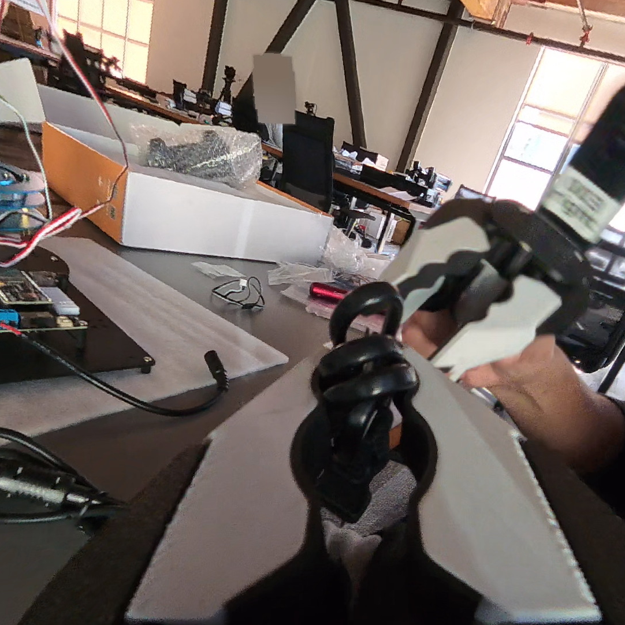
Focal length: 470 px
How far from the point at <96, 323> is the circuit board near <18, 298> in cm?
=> 6.7
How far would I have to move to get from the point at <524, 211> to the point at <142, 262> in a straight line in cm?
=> 44.4
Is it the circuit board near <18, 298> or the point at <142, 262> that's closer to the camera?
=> circuit board near <18, 298>
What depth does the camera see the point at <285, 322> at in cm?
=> 53.8
